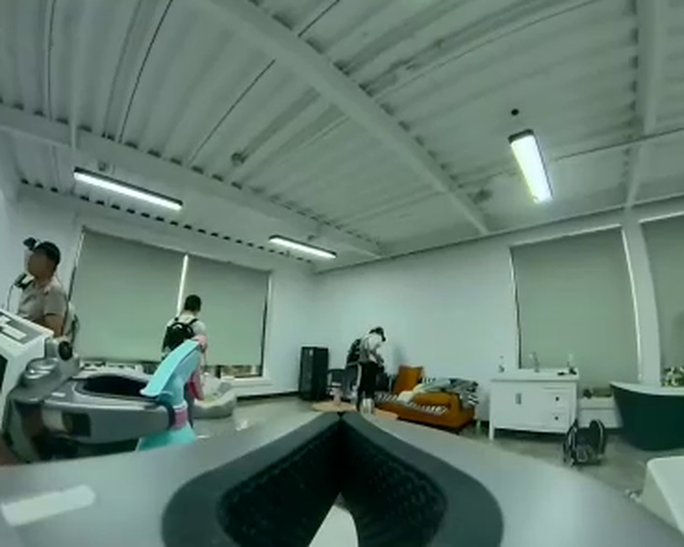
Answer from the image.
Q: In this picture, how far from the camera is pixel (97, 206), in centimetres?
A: 347.1 cm
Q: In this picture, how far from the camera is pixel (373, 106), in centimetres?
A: 186.5 cm
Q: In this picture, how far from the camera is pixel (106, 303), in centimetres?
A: 372.1 cm
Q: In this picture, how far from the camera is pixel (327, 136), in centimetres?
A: 232.8 cm
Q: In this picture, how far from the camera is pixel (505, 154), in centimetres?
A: 236.1 cm
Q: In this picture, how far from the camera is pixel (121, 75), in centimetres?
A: 148.8 cm
